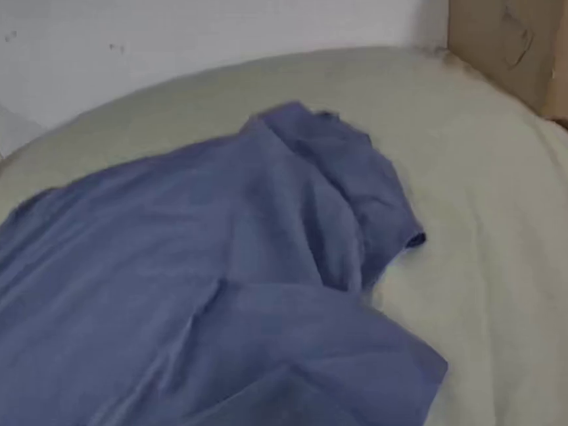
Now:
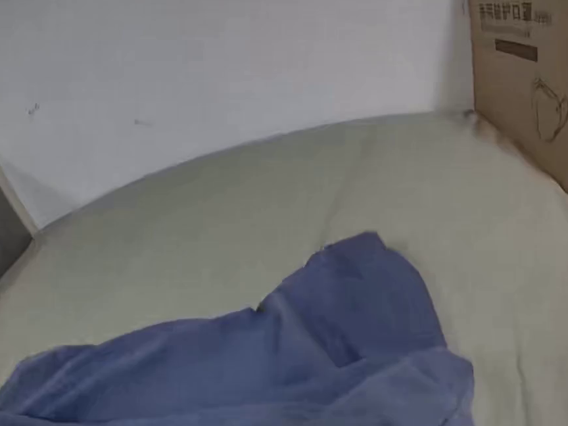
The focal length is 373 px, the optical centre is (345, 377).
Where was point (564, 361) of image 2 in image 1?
[520, 217]
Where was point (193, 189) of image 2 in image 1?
[163, 103]
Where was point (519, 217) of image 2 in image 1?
[480, 120]
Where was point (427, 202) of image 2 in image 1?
[392, 105]
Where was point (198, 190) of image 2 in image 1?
[168, 104]
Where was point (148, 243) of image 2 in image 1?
[116, 146]
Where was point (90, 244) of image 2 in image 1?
[57, 157]
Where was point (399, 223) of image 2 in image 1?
[364, 117]
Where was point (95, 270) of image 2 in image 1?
[62, 173]
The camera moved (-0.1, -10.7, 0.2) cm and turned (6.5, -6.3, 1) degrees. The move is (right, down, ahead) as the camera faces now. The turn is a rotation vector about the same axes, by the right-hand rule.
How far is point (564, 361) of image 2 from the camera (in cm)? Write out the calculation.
Same point in image 1: (520, 217)
Lens distortion: too large to triangulate
Estimated depth ~ 30.5 cm
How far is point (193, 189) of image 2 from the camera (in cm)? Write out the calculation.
Same point in image 1: (163, 103)
Lens distortion: too large to triangulate
Estimated depth ~ 72.9 cm
